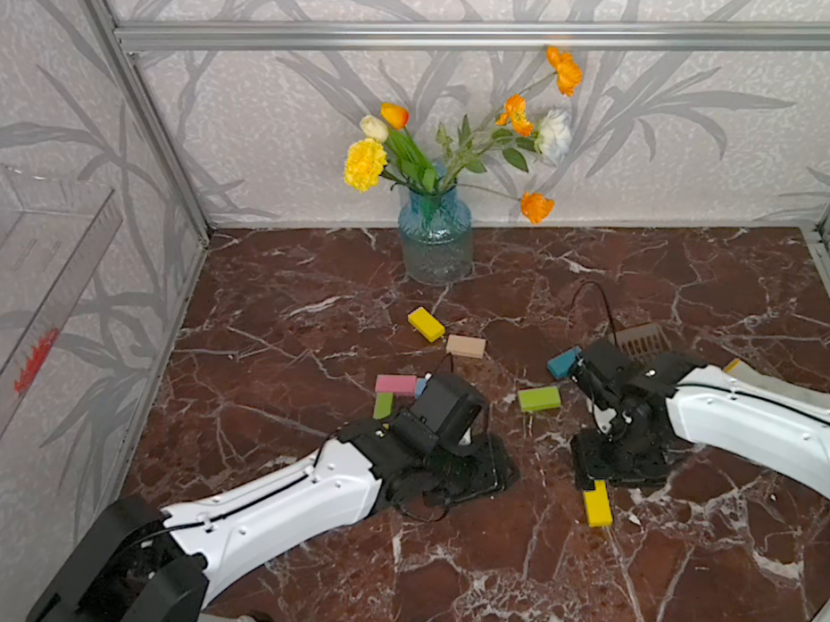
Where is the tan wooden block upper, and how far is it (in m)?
(460, 346), 1.059 m
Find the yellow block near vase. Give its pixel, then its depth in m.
(422, 319), 1.092 m
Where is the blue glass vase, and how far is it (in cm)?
(435, 230), 105.9 cm
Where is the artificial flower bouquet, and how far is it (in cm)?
(380, 154), 92.4 cm
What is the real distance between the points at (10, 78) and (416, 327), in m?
0.63
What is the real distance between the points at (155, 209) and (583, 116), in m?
0.74
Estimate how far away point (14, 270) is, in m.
0.75
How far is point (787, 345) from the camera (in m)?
1.07
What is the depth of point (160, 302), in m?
1.14
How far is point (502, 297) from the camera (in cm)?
114.2
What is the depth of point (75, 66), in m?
0.91
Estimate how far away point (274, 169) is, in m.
1.18
